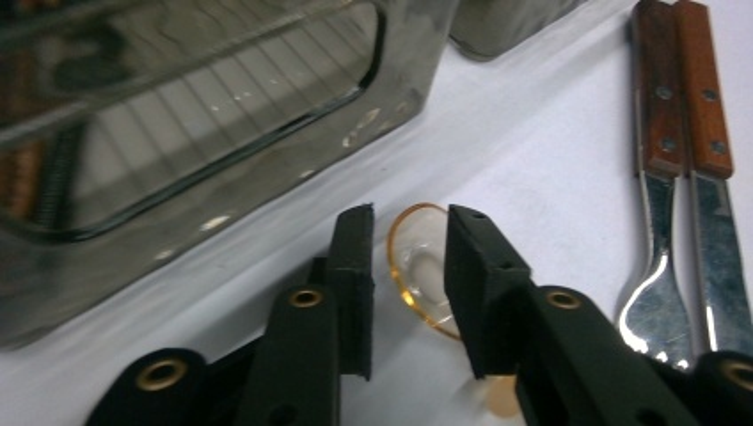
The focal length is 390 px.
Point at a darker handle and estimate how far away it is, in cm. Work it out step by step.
Location: (654, 43)
Endpoints: (636, 90), (679, 87)
Span in the image = sqrt((679 - 636)^2 + (90 - 87)^2) = 43 px
Real span: about 1.7 cm
Distance from the camera = focal length * real span / span in the image = 390 * 1.7 / 43 = 15.4 cm
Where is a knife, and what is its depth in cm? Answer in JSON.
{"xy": [729, 332], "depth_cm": 11.8}
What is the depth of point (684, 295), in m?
0.13
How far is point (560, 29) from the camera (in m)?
0.18
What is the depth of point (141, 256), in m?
0.10
